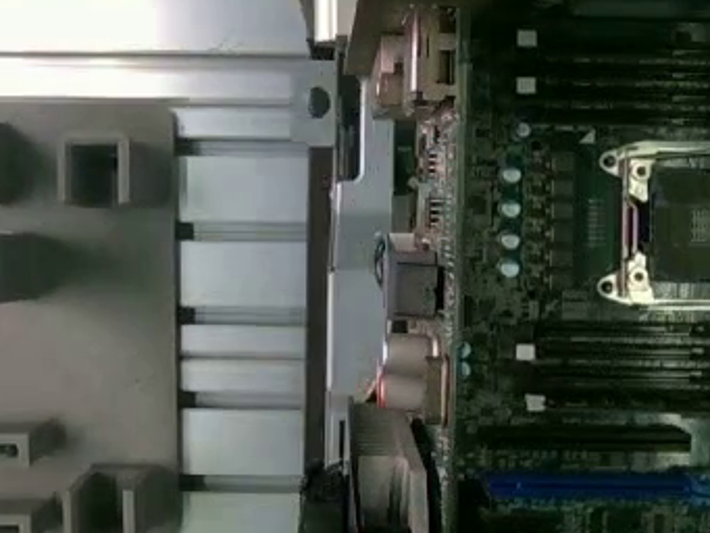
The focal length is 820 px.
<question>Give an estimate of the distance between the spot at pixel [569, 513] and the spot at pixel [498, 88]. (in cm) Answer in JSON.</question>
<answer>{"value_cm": 19.2}</answer>
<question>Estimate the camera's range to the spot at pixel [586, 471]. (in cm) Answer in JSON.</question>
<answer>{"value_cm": 36.7}</answer>
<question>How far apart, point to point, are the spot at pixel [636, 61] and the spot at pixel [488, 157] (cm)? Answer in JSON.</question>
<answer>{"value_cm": 7.8}</answer>
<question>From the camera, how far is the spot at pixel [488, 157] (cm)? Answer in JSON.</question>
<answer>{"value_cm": 36.4}</answer>
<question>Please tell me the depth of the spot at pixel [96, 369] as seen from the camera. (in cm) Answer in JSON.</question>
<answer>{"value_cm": 38.3}</answer>
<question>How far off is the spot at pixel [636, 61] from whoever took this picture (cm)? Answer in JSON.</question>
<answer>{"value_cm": 36.0}</answer>
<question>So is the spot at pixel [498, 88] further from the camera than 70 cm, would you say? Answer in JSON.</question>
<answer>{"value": false}</answer>
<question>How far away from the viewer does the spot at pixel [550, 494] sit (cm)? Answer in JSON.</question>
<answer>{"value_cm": 36.6}</answer>
